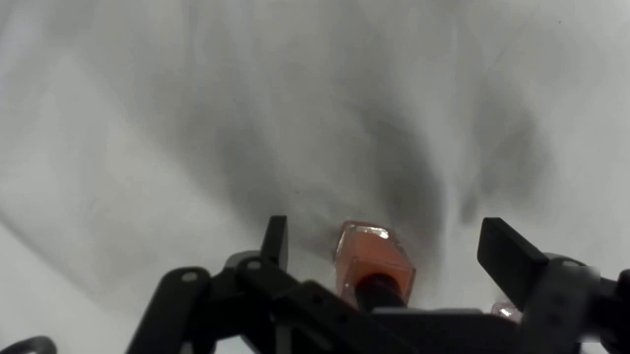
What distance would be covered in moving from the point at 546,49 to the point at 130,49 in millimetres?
185

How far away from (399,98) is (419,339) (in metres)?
0.11

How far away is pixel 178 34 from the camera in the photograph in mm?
159

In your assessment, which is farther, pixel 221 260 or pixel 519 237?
pixel 221 260

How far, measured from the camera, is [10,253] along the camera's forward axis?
0.600ft

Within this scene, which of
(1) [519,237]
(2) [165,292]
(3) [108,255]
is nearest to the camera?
(2) [165,292]

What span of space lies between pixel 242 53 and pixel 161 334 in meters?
0.12

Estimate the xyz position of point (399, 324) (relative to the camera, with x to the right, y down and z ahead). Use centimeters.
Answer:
(2.1, 3.7, 9.1)

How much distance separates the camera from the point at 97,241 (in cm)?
18.2

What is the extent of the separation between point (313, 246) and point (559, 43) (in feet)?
0.48

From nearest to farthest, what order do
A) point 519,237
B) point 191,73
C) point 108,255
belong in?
point 519,237 < point 191,73 < point 108,255

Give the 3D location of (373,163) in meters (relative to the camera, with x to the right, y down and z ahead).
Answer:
(0.027, -0.007, 0.174)

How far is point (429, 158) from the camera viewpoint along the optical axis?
0.570 feet

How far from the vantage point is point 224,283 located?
0.11m

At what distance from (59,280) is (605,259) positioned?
283 millimetres

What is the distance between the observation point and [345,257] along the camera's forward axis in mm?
164

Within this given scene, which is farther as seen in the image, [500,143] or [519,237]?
[500,143]

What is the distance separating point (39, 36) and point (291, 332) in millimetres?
166

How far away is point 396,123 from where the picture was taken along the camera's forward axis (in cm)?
16.9

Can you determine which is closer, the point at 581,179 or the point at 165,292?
the point at 165,292

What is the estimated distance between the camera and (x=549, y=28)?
0.523 feet

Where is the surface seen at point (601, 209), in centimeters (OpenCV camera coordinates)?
(14.3, 1.5, 18.1)

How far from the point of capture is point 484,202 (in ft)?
0.59
